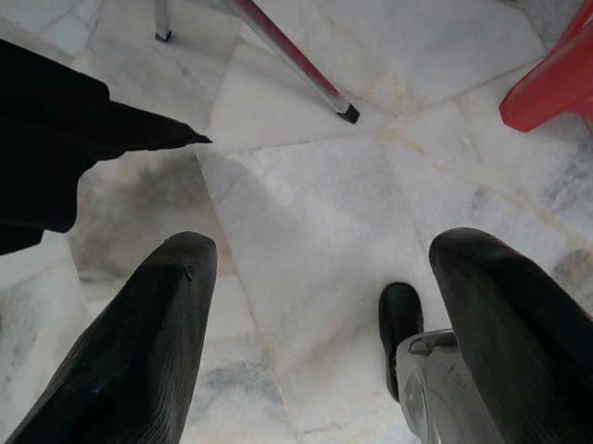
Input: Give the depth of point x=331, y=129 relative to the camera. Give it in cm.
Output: 66.7 cm
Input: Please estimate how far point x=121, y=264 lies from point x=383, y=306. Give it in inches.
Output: 19.0 in
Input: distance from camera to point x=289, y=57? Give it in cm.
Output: 51.0 cm
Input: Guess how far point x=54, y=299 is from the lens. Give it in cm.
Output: 72.4 cm
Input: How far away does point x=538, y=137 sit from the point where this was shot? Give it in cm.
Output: 61.9 cm
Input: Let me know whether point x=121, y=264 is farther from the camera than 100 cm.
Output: nope
